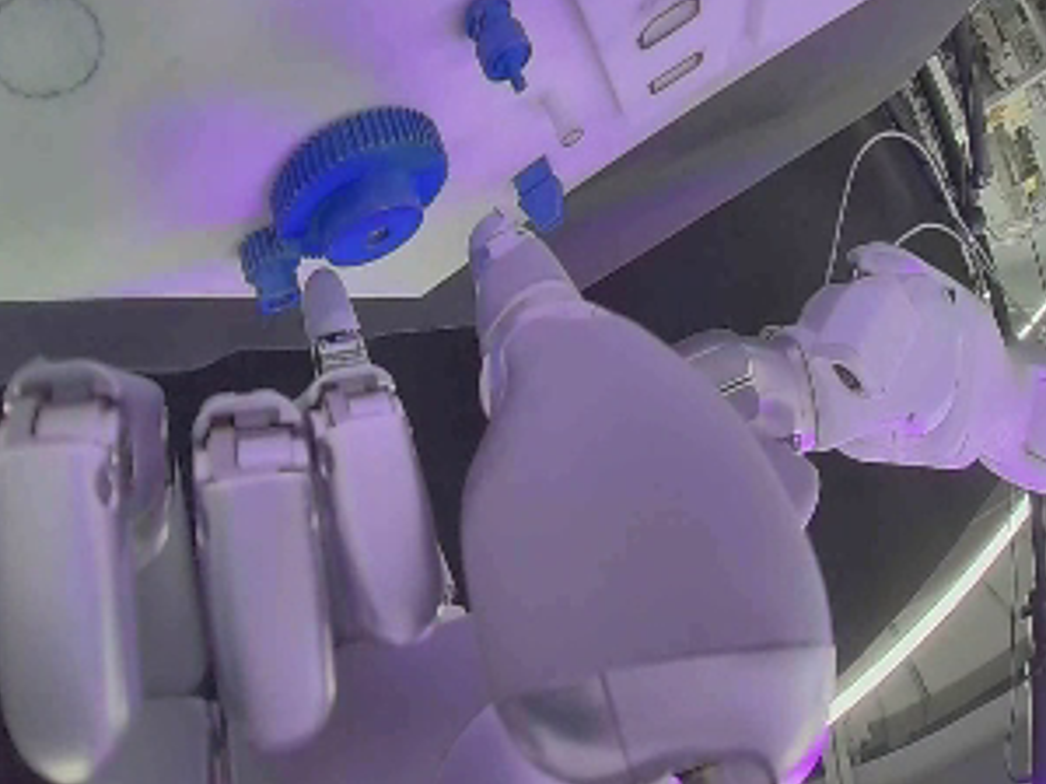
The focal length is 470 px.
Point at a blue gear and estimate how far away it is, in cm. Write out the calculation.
Location: (362, 187)
Edges: (296, 251), (427, 119)
Apparent span = √((427 - 296)² + (251 - 119)²) = 186 px
True span ≈ 5.5 cm
Depth = focal length × true span / apparent span = 470 × 5.5 / 186 = 13.9 cm
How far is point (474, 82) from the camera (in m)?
0.141
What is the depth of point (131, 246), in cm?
12.4
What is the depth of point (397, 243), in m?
0.168
